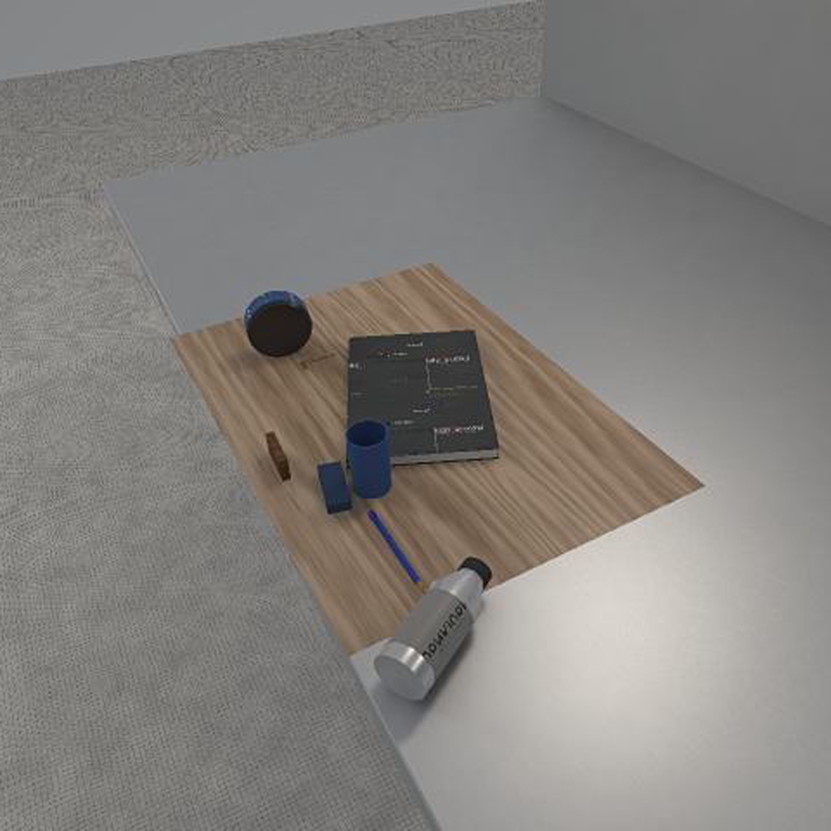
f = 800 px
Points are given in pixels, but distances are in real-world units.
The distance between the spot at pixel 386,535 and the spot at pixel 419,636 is 163 millimetres.
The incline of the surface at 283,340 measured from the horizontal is 90 deg.
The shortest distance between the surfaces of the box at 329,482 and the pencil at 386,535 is 19 millimetres.
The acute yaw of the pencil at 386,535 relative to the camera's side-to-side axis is 63 deg.
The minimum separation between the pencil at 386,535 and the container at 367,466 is 22 millimetres.
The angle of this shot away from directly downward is 52 deg.
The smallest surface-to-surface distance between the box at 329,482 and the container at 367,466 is 6 millimetres.
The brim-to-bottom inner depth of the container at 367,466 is 66 millimetres.
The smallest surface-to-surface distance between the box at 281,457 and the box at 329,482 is 29 millimetres.
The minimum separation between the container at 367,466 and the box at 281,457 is 69 millimetres.
